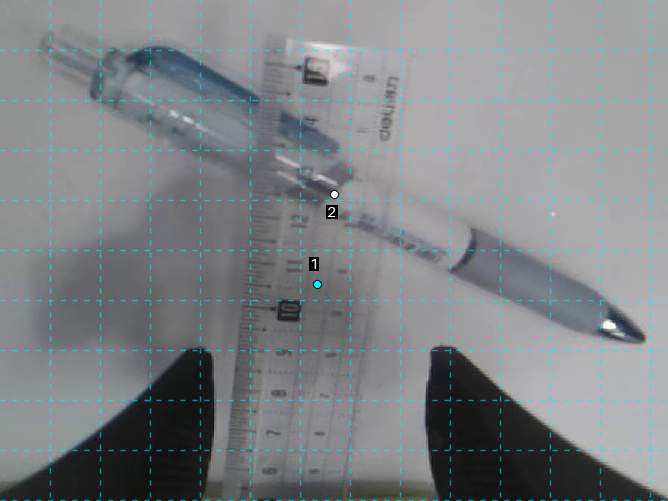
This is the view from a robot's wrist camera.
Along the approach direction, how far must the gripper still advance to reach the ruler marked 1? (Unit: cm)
~1.2 cm.
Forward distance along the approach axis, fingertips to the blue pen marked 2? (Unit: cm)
~1.3 cm.
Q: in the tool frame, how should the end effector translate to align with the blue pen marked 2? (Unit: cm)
0.2 cm to the right / 4.0 cm up.
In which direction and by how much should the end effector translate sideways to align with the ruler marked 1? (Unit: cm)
0.1 cm to the left.
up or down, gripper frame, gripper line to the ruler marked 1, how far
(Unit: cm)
1.9 cm up.
